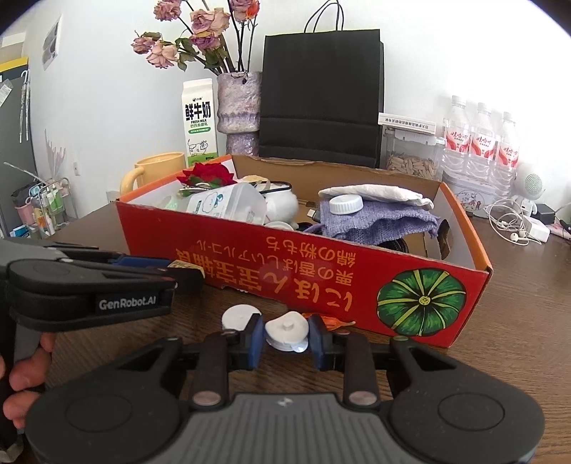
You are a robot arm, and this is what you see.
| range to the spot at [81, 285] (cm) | 7.8 |
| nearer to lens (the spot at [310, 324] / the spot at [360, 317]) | spot at [310, 324] |
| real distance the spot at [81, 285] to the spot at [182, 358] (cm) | 4.8 |
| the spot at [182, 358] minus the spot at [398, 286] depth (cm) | -7.0 |
